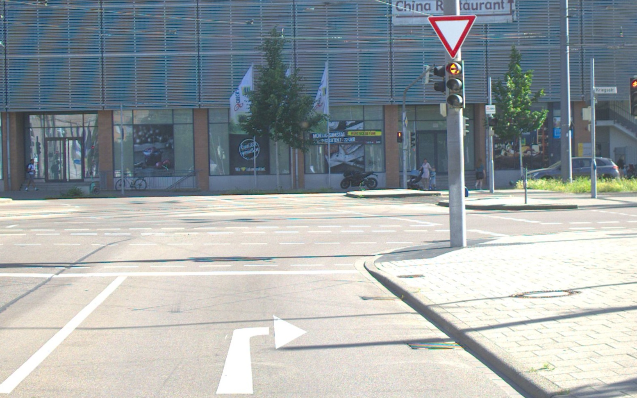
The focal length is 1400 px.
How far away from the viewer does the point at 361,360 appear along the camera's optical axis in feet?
37.6

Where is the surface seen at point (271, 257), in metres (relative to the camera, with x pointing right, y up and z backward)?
(-0.78, -0.96, -23.17)

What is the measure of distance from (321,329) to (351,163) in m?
65.7

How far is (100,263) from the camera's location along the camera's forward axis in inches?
866

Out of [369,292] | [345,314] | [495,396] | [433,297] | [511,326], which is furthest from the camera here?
[369,292]

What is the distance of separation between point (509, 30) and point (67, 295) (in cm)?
6396

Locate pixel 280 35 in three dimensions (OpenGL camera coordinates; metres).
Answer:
(-2.11, 9.06, -78.41)

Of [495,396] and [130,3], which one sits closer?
[495,396]

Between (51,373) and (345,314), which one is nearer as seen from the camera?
(51,373)

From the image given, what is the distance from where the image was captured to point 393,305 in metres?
15.7

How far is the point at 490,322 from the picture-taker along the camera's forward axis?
1342cm

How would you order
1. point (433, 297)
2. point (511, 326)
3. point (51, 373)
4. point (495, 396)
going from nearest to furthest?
point (495, 396) → point (51, 373) → point (511, 326) → point (433, 297)

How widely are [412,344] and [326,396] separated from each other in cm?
280

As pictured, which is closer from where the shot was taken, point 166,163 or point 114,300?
point 114,300

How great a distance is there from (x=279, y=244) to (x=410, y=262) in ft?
16.5

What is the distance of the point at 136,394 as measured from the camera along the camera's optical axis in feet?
32.2

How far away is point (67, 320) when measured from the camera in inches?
561

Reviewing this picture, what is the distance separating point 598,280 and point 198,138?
2495 inches

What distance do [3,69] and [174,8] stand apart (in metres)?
10.2

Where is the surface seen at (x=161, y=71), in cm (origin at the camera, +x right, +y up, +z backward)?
(-875, 704, -7832)

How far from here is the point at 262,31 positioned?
7830 centimetres

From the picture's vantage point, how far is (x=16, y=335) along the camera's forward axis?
42.6 ft

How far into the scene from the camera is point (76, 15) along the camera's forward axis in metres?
78.3
